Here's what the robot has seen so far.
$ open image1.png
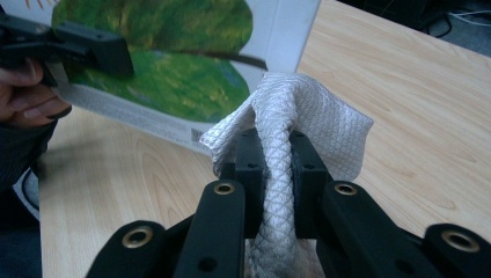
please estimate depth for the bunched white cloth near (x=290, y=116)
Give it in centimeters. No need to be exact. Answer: 10 centimeters
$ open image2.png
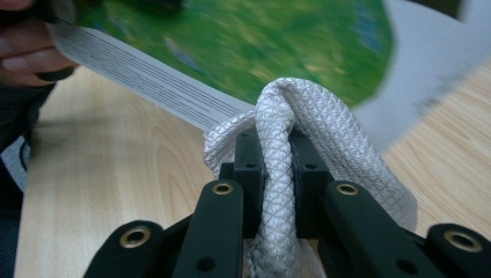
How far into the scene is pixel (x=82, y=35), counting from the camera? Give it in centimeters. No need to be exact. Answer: 12 centimeters
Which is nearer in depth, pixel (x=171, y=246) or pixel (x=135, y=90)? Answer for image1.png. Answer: pixel (x=171, y=246)
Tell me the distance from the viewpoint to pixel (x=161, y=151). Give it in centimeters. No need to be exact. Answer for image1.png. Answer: 31 centimeters
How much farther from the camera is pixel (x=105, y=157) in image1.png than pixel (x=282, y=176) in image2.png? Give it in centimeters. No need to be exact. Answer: 23 centimeters
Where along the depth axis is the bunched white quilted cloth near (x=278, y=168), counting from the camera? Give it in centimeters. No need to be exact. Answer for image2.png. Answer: 8 centimeters
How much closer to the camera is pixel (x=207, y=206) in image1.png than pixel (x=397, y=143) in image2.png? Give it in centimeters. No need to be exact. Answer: 19 centimeters
